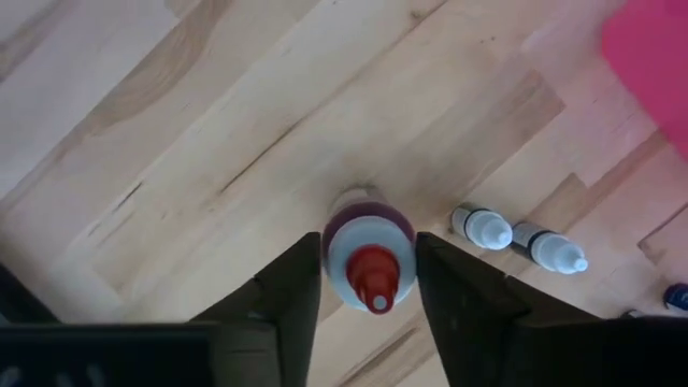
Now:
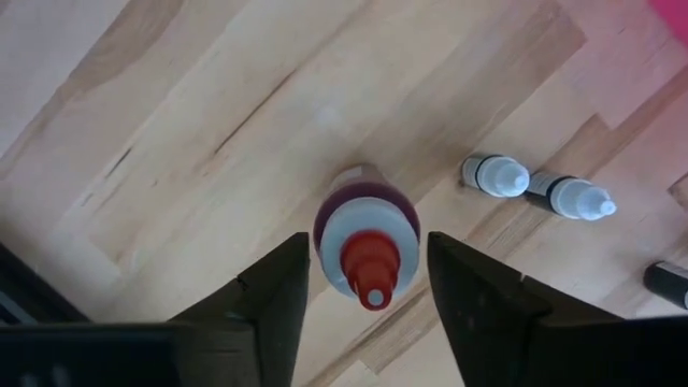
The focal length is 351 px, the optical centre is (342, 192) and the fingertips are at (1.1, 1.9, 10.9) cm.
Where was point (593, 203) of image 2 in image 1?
[569, 259]
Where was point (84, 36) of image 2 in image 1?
[107, 78]
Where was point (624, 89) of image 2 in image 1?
[598, 152]
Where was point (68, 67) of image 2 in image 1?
[89, 105]
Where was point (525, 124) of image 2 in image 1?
[510, 178]
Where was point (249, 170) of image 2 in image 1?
[254, 208]
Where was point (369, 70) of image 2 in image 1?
[371, 122]
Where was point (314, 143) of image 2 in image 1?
[317, 186]
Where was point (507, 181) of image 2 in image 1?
[493, 235]
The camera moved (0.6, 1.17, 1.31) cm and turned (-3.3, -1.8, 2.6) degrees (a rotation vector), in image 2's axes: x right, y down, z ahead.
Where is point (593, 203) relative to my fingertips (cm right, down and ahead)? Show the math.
Same point in image 1: (569, 259)
Lens distortion: small
Without the rotation = (569, 259) rotated by (3.3, 1.8, -2.6) degrees = (585, 229)
Parallax in y = 229 − 203 = 26 px
Pixels from centre = 229 − 192 = 37 px
Depth = (focal length × move down − pixels from centre × move ahead) / parallax = (351 × 1.17 − 37 × 1.31) / 26 = (410.67 − 48.47) / 26 = 362.2 / 26 = 13.9 cm
Right of the camera ≈ 10.1 cm
Down from the camera ≈ 0.4 cm
From the fingertips = (right, down, depth) − fingertips = (10.1, 0.4, 13.9) − (1.1, 1.9, 10.9) = (9.0, -1.5, 3.0) cm
Would closing now pinch that exact spot? no
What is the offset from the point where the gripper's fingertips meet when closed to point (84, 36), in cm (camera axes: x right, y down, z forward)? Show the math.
Same point in image 1: (107, 78)
Lens distortion: small
Without the rotation = (107, 78) rotated by (3.3, 1.8, -2.6) degrees = (113, 68)
Parallax in y = 68 − 36 = 32 px
Pixels from centre = 68 − 192 = -124 px
Depth = (focal length × move down − pixels from centre × move ahead) / parallax = (351 × 1.17 − (-124) × 1.31) / 32 = (410.67 − (-162.44)) / 32 = 573.11 / 32 = 17.9 cm
Right of the camera ≈ -13.4 cm
Down from the camera ≈ -8.1 cm
From the fingertips = (right, down, depth) − fingertips = (-13.4, -8.1, 17.9) − (1.1, 1.9, 10.9) = (-14.5, -10.0, 7.0) cm
Would closing now pinch that exact spot? no
